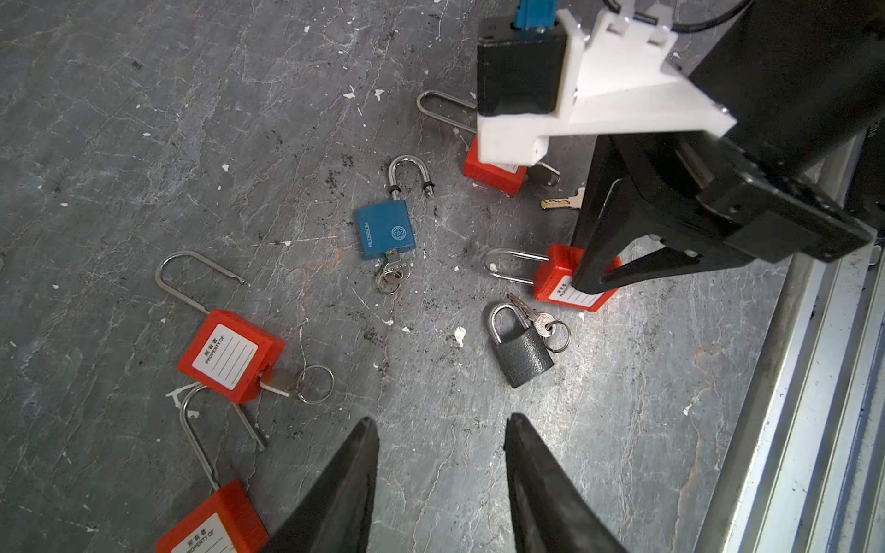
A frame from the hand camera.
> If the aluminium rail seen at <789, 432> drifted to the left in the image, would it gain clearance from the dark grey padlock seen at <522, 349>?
No
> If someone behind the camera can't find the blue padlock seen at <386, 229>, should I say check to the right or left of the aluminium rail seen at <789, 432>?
Left
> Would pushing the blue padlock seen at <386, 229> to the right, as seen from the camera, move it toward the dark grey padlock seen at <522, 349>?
Yes
